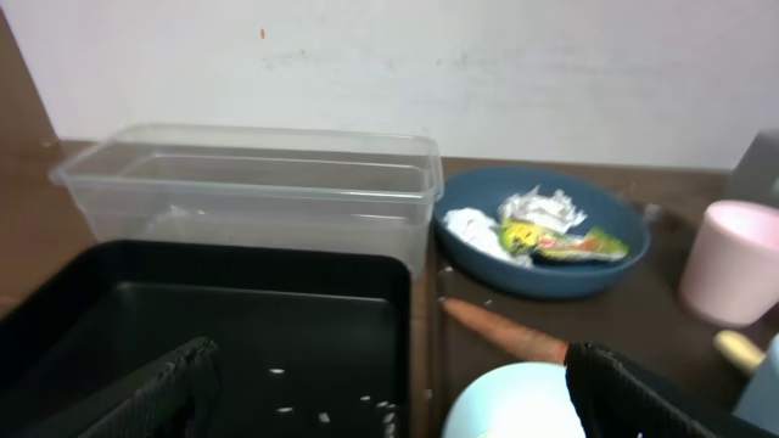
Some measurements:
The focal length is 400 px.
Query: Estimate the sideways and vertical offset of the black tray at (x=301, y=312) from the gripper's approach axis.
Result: left by 7.4cm, then down by 13.8cm
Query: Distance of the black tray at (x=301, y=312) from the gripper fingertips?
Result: 24.4cm
